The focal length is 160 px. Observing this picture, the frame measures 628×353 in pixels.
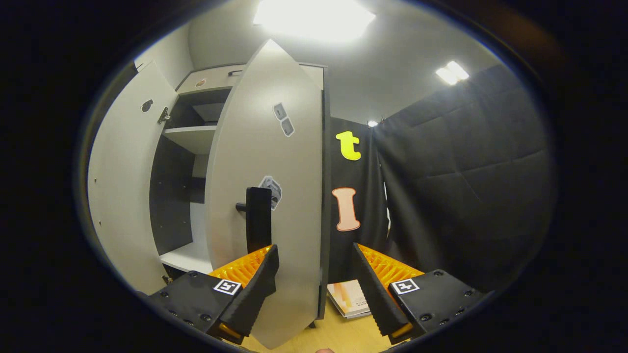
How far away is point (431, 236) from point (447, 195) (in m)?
0.266

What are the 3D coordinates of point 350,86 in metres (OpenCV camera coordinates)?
(0.280, -0.823, 0.976)

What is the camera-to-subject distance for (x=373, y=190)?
3.300 ft

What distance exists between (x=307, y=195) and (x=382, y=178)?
883 millimetres

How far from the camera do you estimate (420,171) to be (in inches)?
29.23

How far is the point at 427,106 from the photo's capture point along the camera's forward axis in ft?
2.281

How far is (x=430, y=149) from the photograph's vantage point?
0.688 meters

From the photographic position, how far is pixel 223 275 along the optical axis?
7.6 centimetres

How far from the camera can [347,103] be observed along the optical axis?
114.7 centimetres

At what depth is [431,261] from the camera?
570 mm

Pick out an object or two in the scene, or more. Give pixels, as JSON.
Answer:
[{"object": "stickers", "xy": [283, 119]}, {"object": "booklet", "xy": [349, 299]}, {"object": "table", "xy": [338, 333]}]

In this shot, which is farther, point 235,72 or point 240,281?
point 235,72

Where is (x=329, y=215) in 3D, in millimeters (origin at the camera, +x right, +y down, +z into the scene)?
(35, 88, 335)

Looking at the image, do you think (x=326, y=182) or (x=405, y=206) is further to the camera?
(x=405, y=206)

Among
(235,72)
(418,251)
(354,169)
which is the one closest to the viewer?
(235,72)

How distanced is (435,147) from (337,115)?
0.857 meters

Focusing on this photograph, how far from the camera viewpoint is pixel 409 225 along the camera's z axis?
0.782 m

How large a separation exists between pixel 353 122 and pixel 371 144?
256 mm
